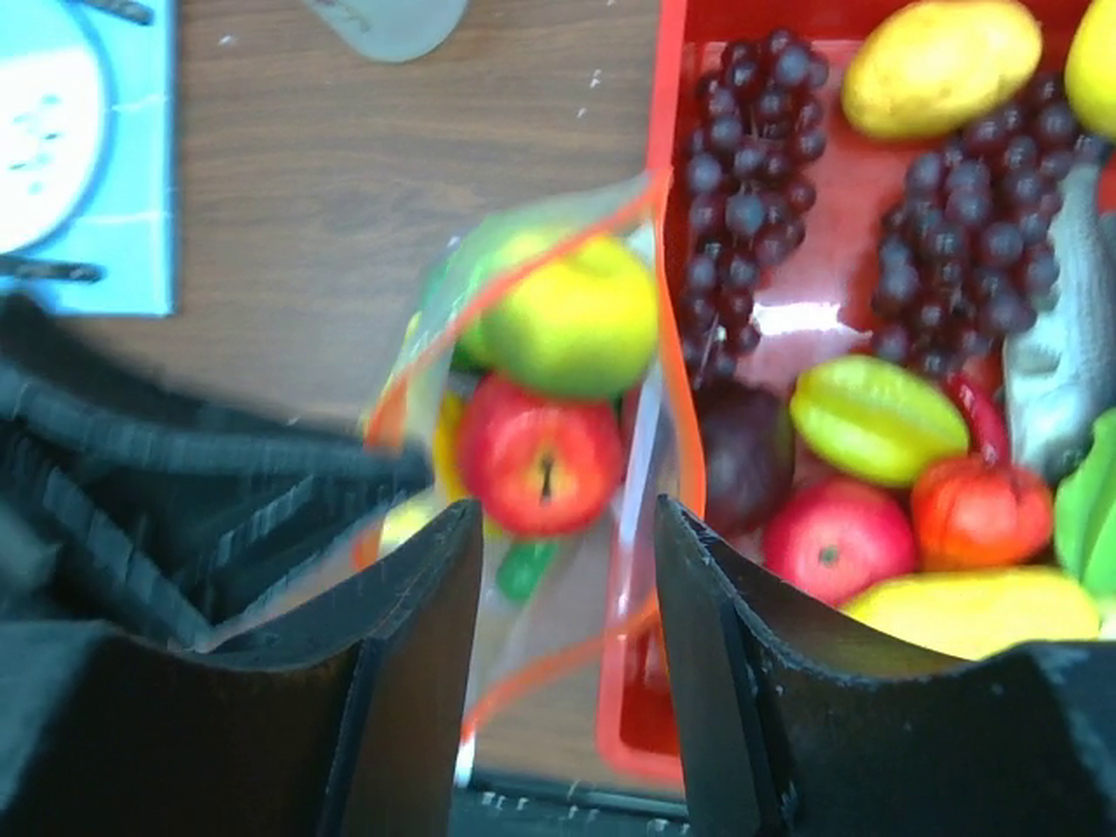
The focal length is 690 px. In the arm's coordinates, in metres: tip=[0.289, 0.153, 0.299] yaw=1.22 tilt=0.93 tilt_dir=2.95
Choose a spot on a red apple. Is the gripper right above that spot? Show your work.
Red apple: pixel (541, 461)
Going straight down, the gripper lands at: (664, 472)
Offset right in the picture ≈ -0.039 m
Offset up in the picture ≈ 0.009 m
Picture right, in the arm's axes = (cos(yaw), sin(yaw)) = (cos(1.22), sin(1.22)) = (0.344, 0.939)
Picture up, in the arm's axes = (-sin(yaw), cos(yaw)) = (-0.939, 0.344)
Move = offset right × picture right + offset up × picture up = -0.039 × (0.344, 0.939) + 0.009 × (-0.939, 0.344) = (-0.022, -0.034) m
New position = tip + move = (0.289, 0.153) + (-0.022, -0.034) = (0.267, 0.119) m
Length of the move = √((-0.022)² + (-0.034)²) = 0.040 m
Lined up (within 0.02 m)? 0.040 ≥ 0.02, so no
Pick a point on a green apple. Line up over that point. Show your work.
Green apple: pixel (571, 332)
Going straight down, the gripper lands at: (664, 472)
Offset right in the picture ≈ -0.019 m
Offset up in the picture ≈ 0.056 m
Picture right, in the arm's axes = (cos(yaw), sin(yaw)) = (cos(1.22), sin(1.22)) = (0.344, 0.939)
Picture up, in the arm's axes = (-sin(yaw), cos(yaw)) = (-0.939, 0.344)
Move = offset right × picture right + offset up × picture up = -0.019 × (0.344, 0.939) + 0.056 × (-0.939, 0.344) = (-0.059, 0.001) m
New position = tip + move = (0.289, 0.153) + (-0.059, 0.001) = (0.230, 0.154) m
Length of the move = √((-0.059)² + 0.001²) = 0.059 m
Already lined up (within 0.02 m)? 0.059 ≥ 0.02, so no
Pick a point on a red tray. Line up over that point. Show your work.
Red tray: pixel (827, 278)
Going straight down, the gripper lands at: (664, 472)
Offset right in the picture ≈ 0.097 m
Offset up in the picture ≈ 0.115 m
Picture right, in the arm's axes = (cos(yaw), sin(yaw)) = (cos(1.22), sin(1.22)) = (0.344, 0.939)
Picture up, in the arm's axes = (-sin(yaw), cos(yaw)) = (-0.939, 0.344)
Move = offset right × picture right + offset up × picture up = 0.097 × (0.344, 0.939) + 0.115 × (-0.939, 0.344) = (-0.075, 0.131) m
New position = tip + move = (0.289, 0.153) + (-0.075, 0.131) = (0.214, 0.284) m
Length of the move = √((-0.075)² + 0.131²) = 0.151 m
Already lined up (within 0.02 m)? 0.151 ≥ 0.02, so no
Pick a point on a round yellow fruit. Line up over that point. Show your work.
Round yellow fruit: pixel (944, 61)
Going straight down, the gripper lands at: (664, 472)
Offset right in the picture ≈ 0.146 m
Offset up in the picture ≈ 0.208 m
Picture right, in the arm's axes = (cos(yaw), sin(yaw)) = (cos(1.22), sin(1.22)) = (0.344, 0.939)
Picture up, in the arm's axes = (-sin(yaw), cos(yaw)) = (-0.939, 0.344)
Move = offset right × picture right + offset up × picture up = 0.146 × (0.344, 0.939) + 0.208 × (-0.939, 0.344) = (-0.145, 0.209) m
New position = tip + move = (0.289, 0.153) + (-0.145, 0.209) = (0.144, 0.362) m
Length of the move = √((-0.145)² + 0.209²) = 0.254 m
Already lined up (within 0.02 m)? 0.254 ≥ 0.02, so no
